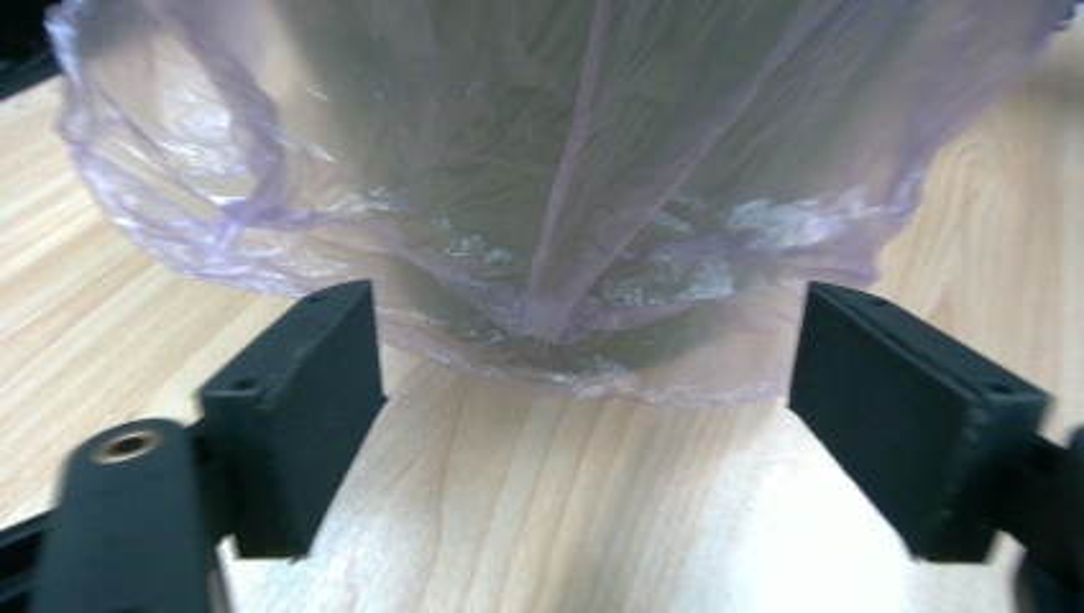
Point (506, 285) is 2.4 centimeters above the tabletop.
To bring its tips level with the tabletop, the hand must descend 7.6 centimeters.
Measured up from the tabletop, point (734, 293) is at 1.5 centimeters.
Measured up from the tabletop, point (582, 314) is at 1.5 centimeters.
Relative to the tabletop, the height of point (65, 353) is 0.0 centimeters.
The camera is 16.9 centimeters above the tabletop.
